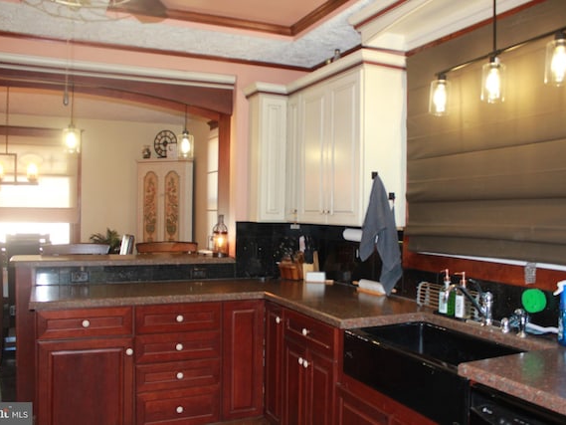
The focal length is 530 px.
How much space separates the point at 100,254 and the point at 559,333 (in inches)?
127

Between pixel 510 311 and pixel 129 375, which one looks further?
pixel 129 375

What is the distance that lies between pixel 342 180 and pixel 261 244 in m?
1.07

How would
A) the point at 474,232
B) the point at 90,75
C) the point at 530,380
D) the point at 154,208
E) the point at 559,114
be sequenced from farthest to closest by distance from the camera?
1. the point at 154,208
2. the point at 90,75
3. the point at 474,232
4. the point at 559,114
5. the point at 530,380

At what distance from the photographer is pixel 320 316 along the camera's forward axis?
107 inches

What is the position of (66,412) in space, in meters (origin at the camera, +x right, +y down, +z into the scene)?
(-1.22, 1.12, 2.97)

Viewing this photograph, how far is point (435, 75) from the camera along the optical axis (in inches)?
113

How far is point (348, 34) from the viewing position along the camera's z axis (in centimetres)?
340

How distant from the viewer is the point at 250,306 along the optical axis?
11.1 ft

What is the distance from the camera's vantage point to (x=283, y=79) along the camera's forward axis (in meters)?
4.16

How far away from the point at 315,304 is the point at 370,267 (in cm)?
68

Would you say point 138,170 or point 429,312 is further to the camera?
point 138,170

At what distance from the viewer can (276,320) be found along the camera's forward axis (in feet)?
10.6

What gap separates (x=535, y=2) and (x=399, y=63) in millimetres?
905

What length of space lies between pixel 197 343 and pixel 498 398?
1.98m

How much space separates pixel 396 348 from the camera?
2208 mm

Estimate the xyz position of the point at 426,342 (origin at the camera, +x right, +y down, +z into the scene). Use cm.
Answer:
(74, 67, 274)

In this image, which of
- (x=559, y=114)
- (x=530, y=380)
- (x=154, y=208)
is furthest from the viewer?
(x=154, y=208)

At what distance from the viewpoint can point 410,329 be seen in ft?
8.99

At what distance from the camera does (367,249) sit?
10.0 ft

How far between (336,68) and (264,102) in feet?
2.53

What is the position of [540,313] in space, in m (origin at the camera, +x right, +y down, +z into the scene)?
(1.14, 0.44, 2.34)

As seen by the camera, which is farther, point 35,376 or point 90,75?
point 90,75
